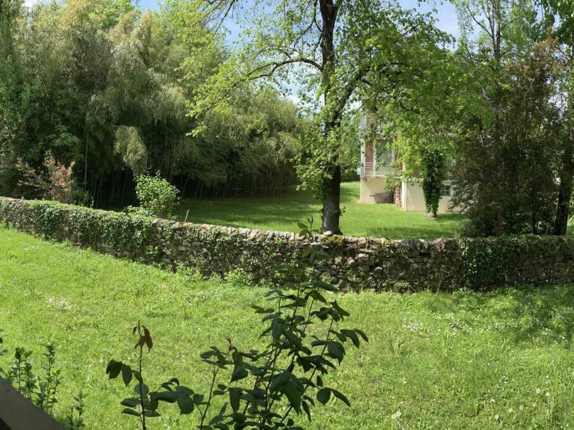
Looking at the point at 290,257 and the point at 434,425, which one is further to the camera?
the point at 290,257

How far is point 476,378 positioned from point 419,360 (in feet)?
2.62

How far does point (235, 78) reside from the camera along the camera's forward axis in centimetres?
1368

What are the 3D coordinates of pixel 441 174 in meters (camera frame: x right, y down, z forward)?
(5.71, -1.48, 17.66)

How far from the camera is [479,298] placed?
9194 millimetres

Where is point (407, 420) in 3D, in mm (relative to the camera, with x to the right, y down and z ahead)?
(1254, 2128, 4979)

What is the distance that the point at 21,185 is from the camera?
1806cm

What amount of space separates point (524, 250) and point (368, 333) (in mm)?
4519

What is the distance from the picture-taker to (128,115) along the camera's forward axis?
2187 cm

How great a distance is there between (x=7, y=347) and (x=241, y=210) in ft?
73.6

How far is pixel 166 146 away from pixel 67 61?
7205 mm

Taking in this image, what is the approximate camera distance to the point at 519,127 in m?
12.7

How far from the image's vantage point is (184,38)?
14.2 metres

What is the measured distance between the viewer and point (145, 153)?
793 inches

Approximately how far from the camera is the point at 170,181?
28.4 meters

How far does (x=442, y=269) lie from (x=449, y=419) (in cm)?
484

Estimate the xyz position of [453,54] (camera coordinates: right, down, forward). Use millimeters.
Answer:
(4514, -4359, 13012)

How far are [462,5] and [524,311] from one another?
18.4 metres

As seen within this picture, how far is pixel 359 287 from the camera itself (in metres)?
9.55

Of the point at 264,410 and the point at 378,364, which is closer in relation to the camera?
the point at 264,410

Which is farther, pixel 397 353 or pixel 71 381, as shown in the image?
pixel 397 353

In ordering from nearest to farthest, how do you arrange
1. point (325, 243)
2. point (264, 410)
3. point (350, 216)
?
point (264, 410)
point (325, 243)
point (350, 216)

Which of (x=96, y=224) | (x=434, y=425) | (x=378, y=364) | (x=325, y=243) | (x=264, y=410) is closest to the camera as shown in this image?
(x=264, y=410)
